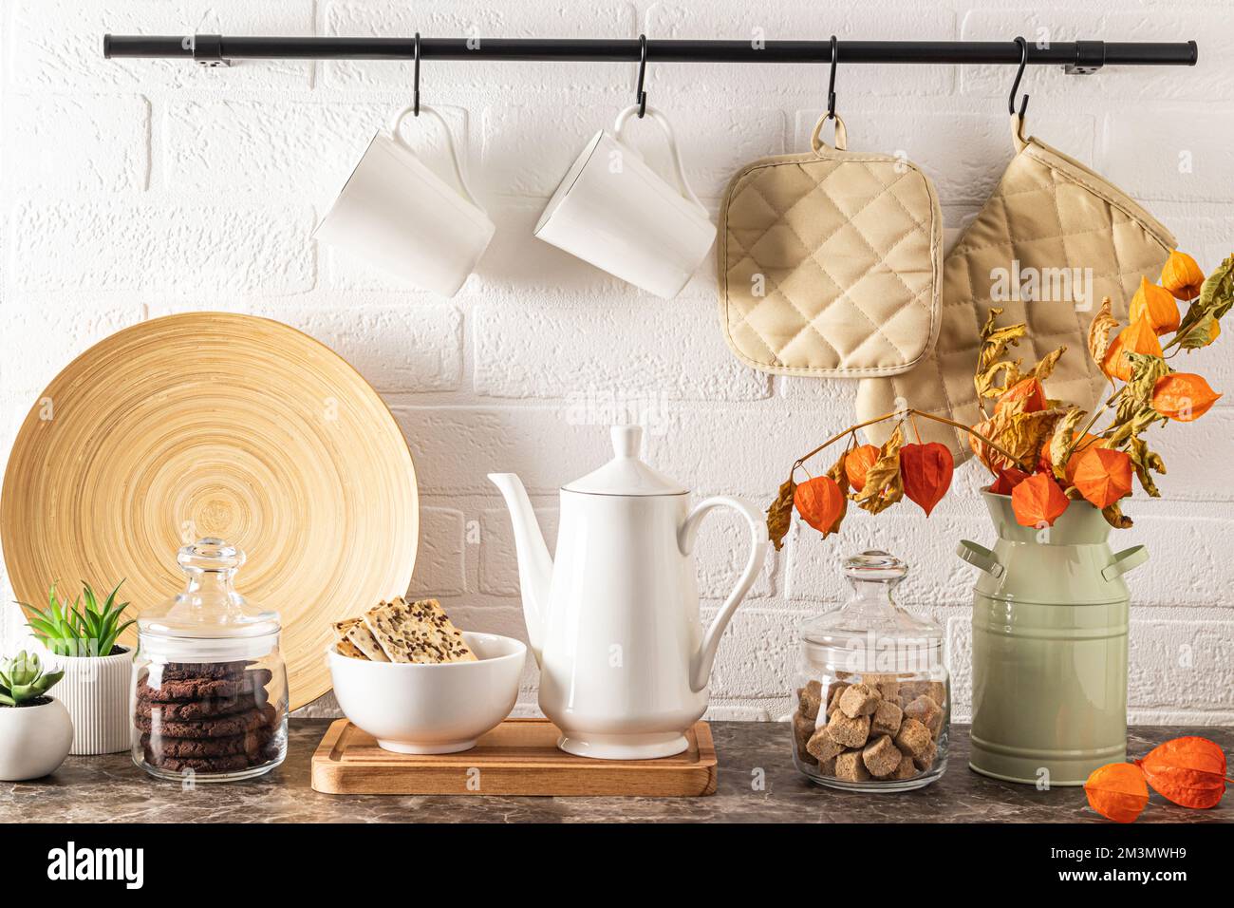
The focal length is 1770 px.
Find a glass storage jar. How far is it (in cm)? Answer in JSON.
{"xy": [209, 677], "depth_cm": 121.0}
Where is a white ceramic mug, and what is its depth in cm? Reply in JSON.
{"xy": [629, 214], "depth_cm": 129.9}
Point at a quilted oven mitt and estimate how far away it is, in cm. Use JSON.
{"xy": [1041, 242], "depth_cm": 137.1}
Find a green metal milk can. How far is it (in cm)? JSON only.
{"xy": [1048, 648], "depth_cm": 121.6}
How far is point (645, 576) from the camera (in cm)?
122.6
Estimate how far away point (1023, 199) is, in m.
1.372
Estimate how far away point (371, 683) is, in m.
1.197
